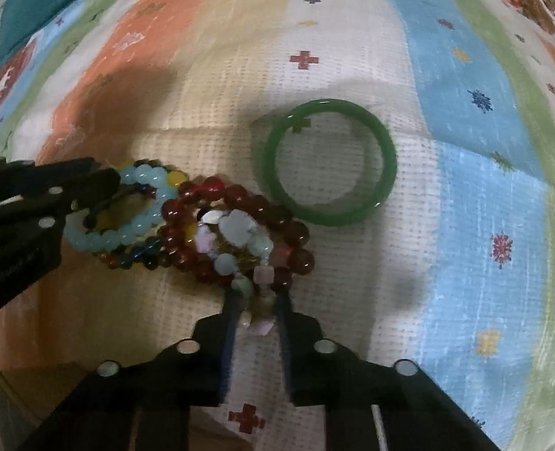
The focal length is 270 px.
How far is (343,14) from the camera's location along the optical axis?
180 mm

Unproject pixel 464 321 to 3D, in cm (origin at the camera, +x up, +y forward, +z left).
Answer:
(-5.2, 11.3, -10.6)

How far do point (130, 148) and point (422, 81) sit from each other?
0.22 metres

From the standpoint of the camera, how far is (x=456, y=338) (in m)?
0.11

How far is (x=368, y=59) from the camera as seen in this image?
0.527ft

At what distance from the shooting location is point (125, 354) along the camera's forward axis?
0.404 feet

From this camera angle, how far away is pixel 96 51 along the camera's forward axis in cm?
20.0

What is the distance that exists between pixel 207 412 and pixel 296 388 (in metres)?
0.09

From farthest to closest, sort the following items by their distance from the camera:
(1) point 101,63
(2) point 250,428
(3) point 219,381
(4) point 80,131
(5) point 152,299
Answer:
(1) point 101,63, (4) point 80,131, (5) point 152,299, (2) point 250,428, (3) point 219,381

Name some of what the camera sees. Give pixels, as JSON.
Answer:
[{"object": "charm bracelet", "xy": [238, 228]}, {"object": "tangled red bead bracelet", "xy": [228, 203]}]

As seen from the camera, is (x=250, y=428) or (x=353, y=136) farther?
(x=353, y=136)

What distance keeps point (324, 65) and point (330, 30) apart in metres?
0.05

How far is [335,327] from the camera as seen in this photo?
0.12 m

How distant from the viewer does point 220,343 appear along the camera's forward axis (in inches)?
3.11

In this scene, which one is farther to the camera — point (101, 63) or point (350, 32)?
point (101, 63)

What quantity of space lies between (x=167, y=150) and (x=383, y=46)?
7.25 inches

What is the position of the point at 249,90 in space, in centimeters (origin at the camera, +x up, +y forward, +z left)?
(9.1, 16.0, 1.8)

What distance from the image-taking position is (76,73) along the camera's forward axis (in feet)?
0.63
